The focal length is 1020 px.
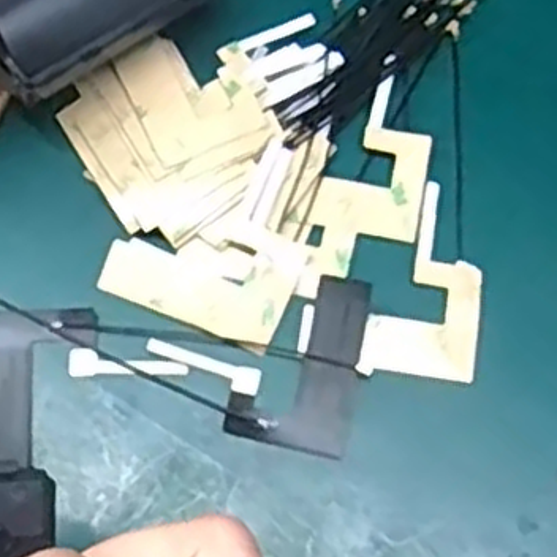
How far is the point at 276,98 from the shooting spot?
0.868 feet

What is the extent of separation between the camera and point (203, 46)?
267 mm

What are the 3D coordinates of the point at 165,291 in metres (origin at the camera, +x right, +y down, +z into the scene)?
(-0.028, 0.003, 0.250)

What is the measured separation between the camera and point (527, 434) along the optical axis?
24.7cm

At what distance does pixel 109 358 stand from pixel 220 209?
0.046 metres

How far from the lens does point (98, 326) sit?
0.250 metres

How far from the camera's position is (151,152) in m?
0.256

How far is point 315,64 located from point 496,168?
5.4 centimetres

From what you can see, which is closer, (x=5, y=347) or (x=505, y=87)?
(x=5, y=347)

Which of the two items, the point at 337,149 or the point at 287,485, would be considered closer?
the point at 287,485

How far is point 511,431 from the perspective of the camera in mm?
247

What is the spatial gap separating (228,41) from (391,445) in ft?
0.369

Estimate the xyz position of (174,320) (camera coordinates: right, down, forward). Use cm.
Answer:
(-2.5, 1.0, 24.9)

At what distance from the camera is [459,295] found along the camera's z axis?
10.07 inches

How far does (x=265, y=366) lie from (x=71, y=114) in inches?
3.33

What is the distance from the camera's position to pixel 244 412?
244mm

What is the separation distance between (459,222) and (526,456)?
6.0 centimetres

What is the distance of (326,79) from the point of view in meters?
0.270

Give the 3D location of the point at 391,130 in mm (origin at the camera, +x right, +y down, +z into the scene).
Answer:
(29, -39, 268)

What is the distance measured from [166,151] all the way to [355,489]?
9.5cm

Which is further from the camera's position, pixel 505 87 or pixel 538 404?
pixel 505 87
